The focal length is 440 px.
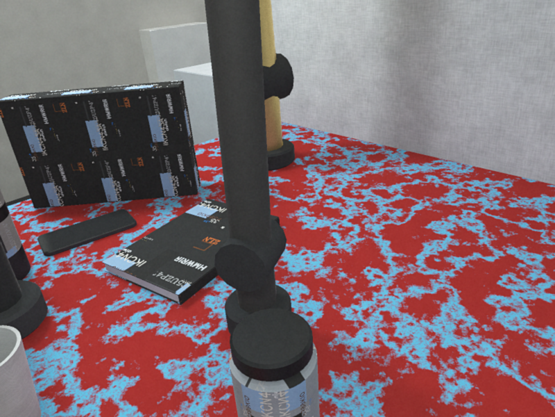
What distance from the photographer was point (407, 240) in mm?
627

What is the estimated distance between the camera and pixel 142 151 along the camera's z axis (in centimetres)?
77.6

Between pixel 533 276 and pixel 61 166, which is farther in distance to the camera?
pixel 61 166

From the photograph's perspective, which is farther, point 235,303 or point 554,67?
point 554,67

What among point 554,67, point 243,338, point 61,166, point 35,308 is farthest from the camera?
point 61,166

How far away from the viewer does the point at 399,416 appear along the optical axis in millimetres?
379

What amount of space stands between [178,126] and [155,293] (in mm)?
322

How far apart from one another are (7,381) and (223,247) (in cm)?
20.7

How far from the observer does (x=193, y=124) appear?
2.18 metres

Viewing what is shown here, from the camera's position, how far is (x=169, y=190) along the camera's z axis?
0.81 meters

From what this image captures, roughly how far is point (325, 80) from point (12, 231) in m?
0.73

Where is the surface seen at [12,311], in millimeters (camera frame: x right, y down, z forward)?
(-298, 116, 491)

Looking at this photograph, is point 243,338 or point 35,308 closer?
point 243,338

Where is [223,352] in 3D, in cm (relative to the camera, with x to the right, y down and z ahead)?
(-5.7, 15.2, 46.0)

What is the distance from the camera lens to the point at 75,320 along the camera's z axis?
52.4 cm

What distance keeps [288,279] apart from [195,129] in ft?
5.71

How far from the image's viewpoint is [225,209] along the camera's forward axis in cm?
72.2

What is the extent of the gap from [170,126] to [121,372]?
44.0 cm

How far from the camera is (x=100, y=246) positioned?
67.5 centimetres

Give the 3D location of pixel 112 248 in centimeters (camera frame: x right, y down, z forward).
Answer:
(-25.2, 6.1, 66.7)

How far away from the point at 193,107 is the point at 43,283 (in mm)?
1641

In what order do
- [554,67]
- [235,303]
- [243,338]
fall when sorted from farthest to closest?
[554,67] > [235,303] > [243,338]

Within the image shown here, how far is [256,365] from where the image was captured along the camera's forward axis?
0.28m
